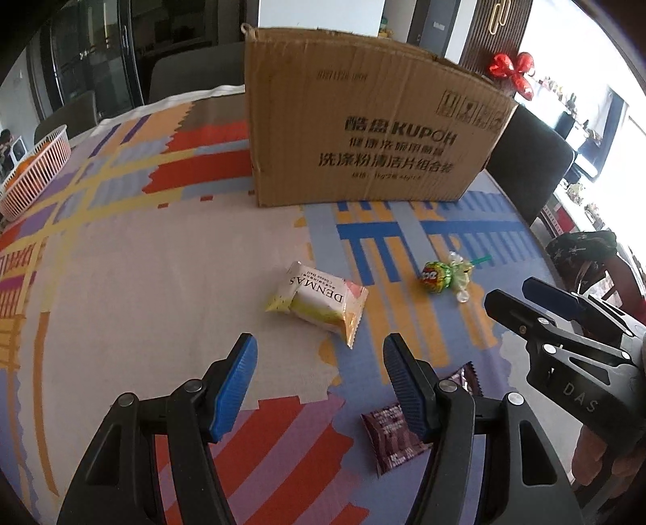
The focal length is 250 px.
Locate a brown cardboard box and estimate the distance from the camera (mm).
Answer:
(363, 133), 162 mm

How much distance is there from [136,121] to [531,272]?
73.1cm

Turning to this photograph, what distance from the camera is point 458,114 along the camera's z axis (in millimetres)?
146

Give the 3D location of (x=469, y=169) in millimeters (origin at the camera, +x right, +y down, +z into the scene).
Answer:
(155, -109, 206)

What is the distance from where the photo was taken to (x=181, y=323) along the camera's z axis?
15.7cm

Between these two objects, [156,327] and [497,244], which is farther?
[497,244]

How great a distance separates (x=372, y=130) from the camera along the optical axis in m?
0.16

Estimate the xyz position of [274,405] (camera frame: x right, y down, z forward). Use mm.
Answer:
(-28, 81, 137)

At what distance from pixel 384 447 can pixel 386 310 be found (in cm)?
9.8

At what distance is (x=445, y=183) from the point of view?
0.22m

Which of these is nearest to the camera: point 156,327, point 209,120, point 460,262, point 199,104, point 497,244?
point 156,327

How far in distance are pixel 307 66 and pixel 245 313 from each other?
0.17 meters

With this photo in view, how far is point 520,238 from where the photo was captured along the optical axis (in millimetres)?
247

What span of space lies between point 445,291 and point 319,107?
174mm

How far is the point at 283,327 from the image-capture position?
16.5cm

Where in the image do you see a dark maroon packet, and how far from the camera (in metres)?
(394, 428), 0.127 metres

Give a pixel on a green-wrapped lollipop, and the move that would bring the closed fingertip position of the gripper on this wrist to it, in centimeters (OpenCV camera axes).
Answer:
[444, 275], offset (9.7, -3.4, 4.6)

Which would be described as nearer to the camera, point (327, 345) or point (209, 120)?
point (327, 345)

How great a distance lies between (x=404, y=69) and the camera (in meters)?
0.11

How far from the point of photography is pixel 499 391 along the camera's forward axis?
14.8cm
